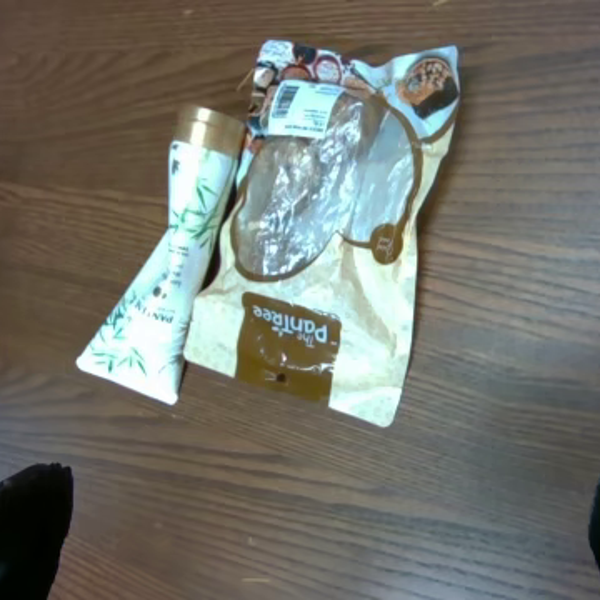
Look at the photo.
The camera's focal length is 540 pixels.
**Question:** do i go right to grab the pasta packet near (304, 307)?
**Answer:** Nope.

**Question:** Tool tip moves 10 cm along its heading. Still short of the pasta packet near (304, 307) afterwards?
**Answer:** Yep.

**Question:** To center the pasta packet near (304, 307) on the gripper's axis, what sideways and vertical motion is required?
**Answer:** 1.6 cm to the left and 7.7 cm down.

